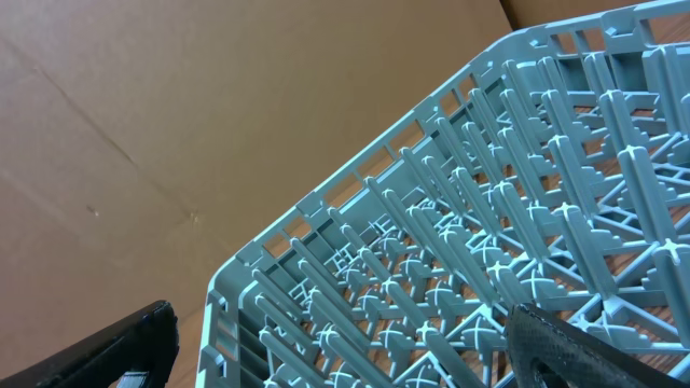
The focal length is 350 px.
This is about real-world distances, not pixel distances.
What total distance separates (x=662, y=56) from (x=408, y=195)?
0.887 feet

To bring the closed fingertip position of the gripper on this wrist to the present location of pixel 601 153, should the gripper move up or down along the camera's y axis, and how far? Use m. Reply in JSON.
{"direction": "up", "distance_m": 0.069}

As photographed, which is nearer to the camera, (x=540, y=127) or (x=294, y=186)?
(x=540, y=127)

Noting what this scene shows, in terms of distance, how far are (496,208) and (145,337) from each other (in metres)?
0.309

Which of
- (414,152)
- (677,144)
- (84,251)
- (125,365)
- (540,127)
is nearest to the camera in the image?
(125,365)

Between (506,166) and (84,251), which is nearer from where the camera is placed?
(506,166)

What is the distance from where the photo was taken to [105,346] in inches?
2.66

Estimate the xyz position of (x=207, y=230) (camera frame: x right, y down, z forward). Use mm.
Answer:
(-233, 66, 606)

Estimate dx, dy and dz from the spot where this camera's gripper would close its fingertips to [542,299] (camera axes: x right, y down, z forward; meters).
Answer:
(0.135, 0.037, 0.138)

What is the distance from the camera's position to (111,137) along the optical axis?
53.0cm

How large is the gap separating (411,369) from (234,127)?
452 millimetres

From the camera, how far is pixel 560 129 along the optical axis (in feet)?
1.163

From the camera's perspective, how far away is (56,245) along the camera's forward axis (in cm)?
55.2

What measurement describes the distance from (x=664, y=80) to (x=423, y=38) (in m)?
0.390

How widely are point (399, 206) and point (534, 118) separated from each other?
17.8cm

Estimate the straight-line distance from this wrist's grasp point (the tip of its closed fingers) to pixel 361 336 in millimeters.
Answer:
236

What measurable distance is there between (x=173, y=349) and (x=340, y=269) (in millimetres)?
335

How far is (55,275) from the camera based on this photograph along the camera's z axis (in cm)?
56.5

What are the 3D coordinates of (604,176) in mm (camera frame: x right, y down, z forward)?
(213, -13, 282)

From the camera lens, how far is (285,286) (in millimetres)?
442

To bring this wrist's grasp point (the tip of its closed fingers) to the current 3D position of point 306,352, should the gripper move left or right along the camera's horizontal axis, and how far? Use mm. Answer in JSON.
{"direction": "left", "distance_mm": 35}

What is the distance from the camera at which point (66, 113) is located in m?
0.507

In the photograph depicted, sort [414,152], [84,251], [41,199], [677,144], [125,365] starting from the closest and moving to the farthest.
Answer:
[125,365], [677,144], [414,152], [41,199], [84,251]

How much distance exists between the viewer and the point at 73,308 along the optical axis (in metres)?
0.588

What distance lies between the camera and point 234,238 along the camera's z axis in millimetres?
623

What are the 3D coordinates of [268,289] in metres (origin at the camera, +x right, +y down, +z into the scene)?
(-0.088, 0.118, 0.422)

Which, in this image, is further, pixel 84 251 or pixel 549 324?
pixel 84 251
